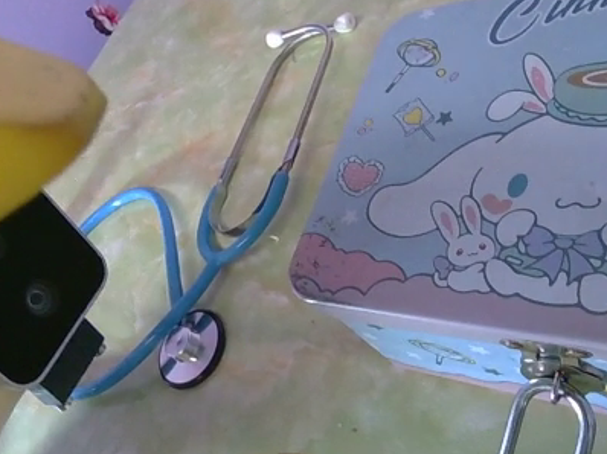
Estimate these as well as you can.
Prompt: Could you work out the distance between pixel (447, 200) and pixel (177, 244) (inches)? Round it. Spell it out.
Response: Nine inches

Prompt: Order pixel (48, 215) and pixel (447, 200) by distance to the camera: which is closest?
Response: Pixel (48, 215)

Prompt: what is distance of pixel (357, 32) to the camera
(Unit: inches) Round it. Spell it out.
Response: Fifteen inches

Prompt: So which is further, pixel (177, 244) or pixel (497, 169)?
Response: Pixel (177, 244)

